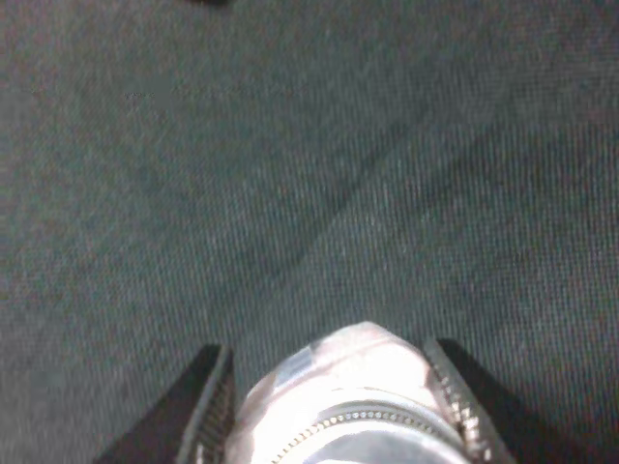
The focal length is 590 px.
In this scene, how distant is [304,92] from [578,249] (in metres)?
0.106

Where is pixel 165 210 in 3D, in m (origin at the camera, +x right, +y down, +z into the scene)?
(-0.050, -0.008, 0.203)

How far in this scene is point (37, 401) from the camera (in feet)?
0.685

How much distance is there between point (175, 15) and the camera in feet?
0.655

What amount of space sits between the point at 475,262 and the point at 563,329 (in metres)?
0.037

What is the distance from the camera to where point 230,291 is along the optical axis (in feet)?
0.669

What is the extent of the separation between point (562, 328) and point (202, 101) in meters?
0.143

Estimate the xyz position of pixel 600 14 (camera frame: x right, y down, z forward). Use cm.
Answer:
(9.5, -7.2, 19.5)

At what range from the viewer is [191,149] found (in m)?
0.202

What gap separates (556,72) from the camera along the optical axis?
0.196 m

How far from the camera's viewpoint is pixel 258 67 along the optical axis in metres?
0.199

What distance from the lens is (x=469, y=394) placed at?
4.00 inches

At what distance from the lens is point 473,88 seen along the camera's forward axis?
197mm

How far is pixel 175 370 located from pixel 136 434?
12.5cm
